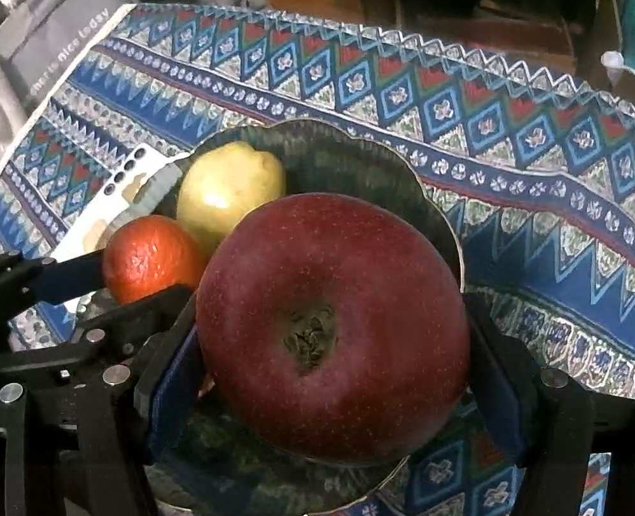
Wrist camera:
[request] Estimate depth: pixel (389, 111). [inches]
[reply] Approximately 10.6 inches.
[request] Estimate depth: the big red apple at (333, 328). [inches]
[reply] Approximately 2.9 inches.
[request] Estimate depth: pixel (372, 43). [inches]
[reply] Approximately 11.0 inches.
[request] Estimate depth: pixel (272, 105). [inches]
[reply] Approximately 12.1 inches.
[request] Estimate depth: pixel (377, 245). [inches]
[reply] Approximately 3.1 inches.
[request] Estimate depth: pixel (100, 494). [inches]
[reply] Approximately 1.9 inches.
